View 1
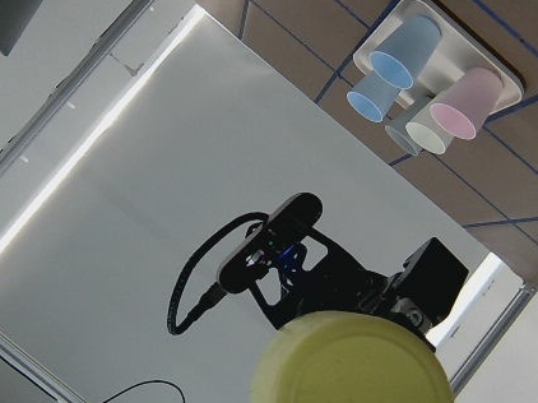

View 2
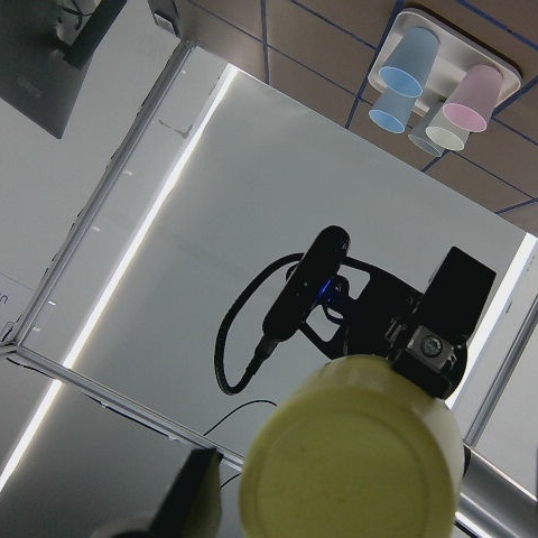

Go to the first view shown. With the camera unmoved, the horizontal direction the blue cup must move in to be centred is left.
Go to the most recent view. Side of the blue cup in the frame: right.
